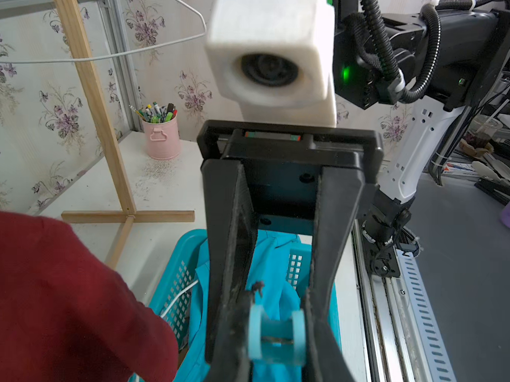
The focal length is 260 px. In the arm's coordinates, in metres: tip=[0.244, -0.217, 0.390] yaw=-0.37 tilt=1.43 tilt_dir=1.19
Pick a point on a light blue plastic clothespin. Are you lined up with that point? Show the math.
Light blue plastic clothespin: pixel (276, 335)
Spot straight below the gripper: below the image
Gap right in the image: about -0.002 m
Gap up in the image: about -0.017 m, after correcting for the viewing angle (in raw pixels, the point is above the landing spot)
Image right, in the arm's axes = (cos(yaw), sin(yaw)) = (cos(-0.37), sin(-0.37)) = (0.932, -0.362)
Image up, in the arm's axes = (-sin(yaw), cos(yaw)) = (0.362, 0.932)
Move = gap right * image right + gap up * image up = -0.002 * (0.932, -0.362) + (-0.017) * (0.362, 0.932) = (-0.008, -0.015) m
Target = tip + move = (0.244, -0.217) + (-0.008, -0.015) = (0.236, -0.232) m
Distance to move = sqrt((-0.008)^2 + (-0.015)^2) = 0.017 m
Lined up (within 0.02 m)? 0.017 < 0.02, so yes
